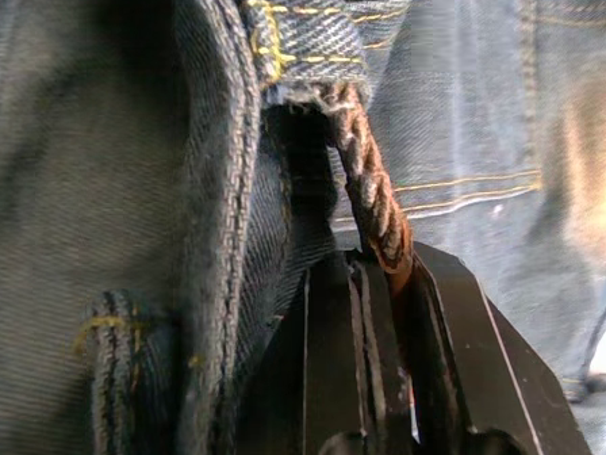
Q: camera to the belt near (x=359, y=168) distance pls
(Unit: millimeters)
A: 80 millimeters.
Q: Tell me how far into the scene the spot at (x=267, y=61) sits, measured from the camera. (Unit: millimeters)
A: 71 millimeters.
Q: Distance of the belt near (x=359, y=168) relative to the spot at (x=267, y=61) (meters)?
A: 0.021 meters.
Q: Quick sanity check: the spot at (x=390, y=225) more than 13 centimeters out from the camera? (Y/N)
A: N.
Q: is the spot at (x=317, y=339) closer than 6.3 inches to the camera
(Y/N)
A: Y.
